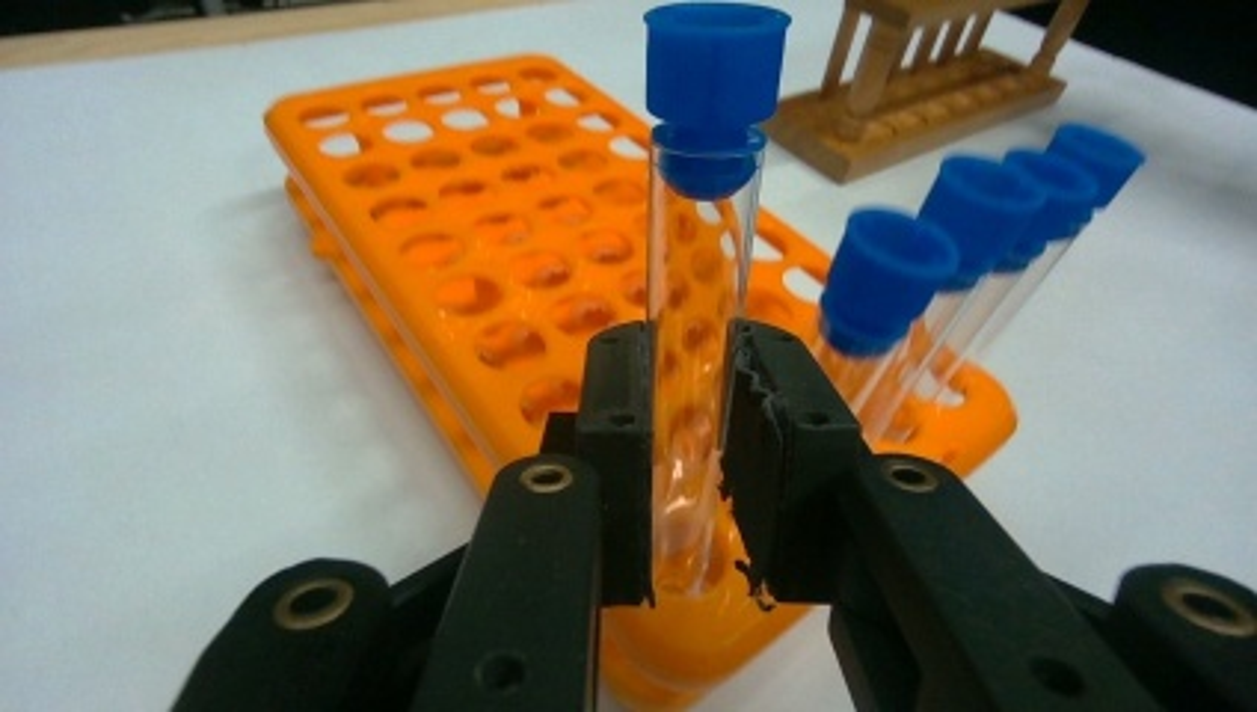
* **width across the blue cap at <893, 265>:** 14 millimetres
